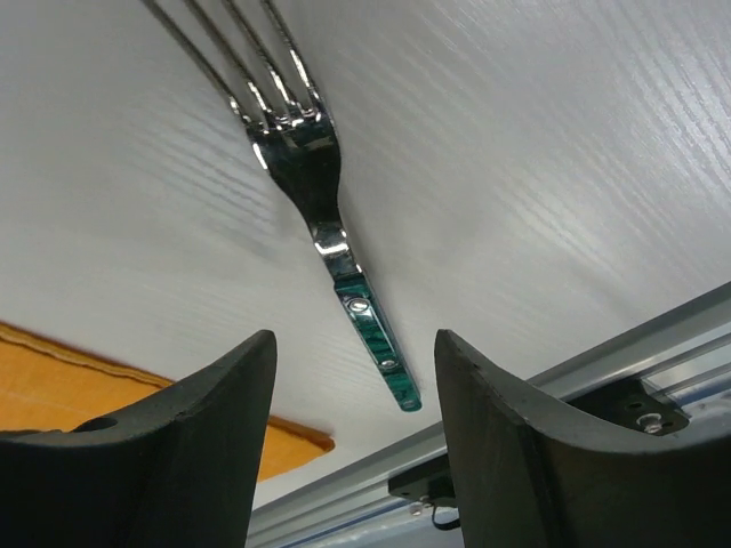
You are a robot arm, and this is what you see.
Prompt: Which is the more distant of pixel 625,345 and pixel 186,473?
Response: pixel 625,345

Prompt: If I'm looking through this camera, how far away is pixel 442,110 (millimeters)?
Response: 121mm

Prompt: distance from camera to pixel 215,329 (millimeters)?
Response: 191mm

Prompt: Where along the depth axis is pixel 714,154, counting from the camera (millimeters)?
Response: 135mm

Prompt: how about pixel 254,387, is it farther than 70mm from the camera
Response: yes

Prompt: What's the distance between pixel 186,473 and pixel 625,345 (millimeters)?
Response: 215mm

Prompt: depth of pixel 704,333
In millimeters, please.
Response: 208mm

